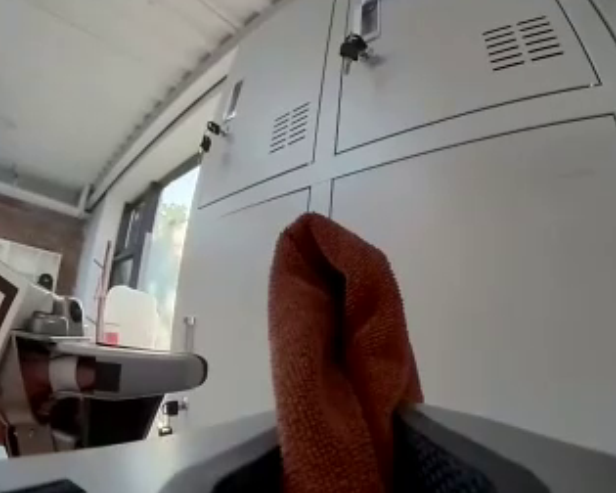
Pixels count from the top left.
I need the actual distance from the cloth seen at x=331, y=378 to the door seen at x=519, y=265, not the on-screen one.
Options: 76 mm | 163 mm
163 mm
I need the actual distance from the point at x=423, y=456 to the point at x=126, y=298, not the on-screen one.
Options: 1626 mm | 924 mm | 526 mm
1626 mm
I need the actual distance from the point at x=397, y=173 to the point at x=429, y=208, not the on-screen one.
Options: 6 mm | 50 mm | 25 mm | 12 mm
50 mm
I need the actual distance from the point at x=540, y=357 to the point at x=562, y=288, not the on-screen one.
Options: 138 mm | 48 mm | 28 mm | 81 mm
48 mm
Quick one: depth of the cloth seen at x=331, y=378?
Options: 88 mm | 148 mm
88 mm
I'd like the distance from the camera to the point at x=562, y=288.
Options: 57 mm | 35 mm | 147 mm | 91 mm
147 mm
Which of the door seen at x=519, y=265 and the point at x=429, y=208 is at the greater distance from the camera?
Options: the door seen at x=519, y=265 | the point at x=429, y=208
the point at x=429, y=208
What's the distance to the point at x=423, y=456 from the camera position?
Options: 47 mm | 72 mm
72 mm
